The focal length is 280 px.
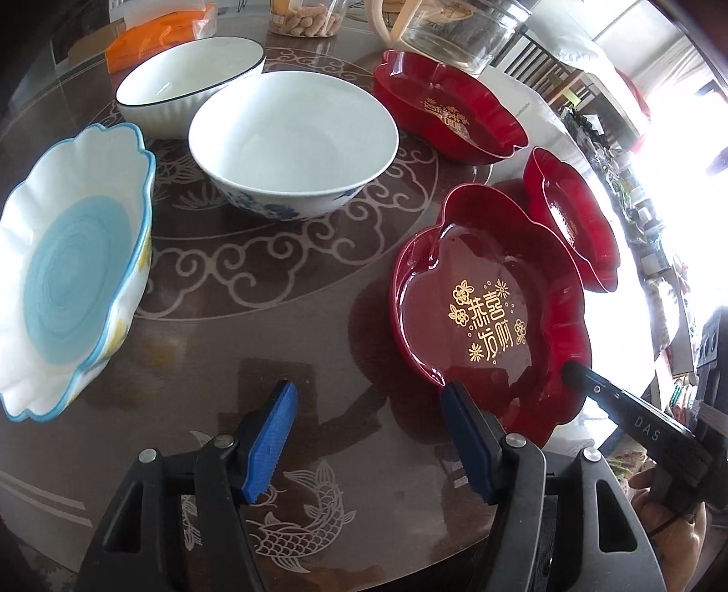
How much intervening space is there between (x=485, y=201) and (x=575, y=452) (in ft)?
0.826

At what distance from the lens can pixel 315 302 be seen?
0.156 meters

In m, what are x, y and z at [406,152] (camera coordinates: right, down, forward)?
(0.032, -0.138, 0.211)

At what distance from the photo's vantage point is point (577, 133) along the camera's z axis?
0.539 m

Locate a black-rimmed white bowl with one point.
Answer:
(186,82)

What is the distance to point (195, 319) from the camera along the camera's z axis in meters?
0.133

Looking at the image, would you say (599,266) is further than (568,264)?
Yes

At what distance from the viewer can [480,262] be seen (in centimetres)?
18.3

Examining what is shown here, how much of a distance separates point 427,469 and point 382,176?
0.681ft

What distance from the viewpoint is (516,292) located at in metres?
0.189

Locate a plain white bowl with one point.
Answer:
(291, 141)

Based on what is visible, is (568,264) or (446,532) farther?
(568,264)

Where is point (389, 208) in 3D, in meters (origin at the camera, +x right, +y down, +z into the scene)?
(0.015, -0.074, 0.189)

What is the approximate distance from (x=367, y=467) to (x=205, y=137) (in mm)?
200

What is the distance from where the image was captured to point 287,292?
15.3 cm

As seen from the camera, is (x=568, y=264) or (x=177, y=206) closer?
(x=177, y=206)

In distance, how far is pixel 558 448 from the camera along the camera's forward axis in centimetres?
19.1

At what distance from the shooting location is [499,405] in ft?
0.535

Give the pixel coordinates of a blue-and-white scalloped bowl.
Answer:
[68, 291]

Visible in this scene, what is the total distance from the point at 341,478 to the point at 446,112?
347 mm

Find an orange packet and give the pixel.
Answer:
[159, 32]
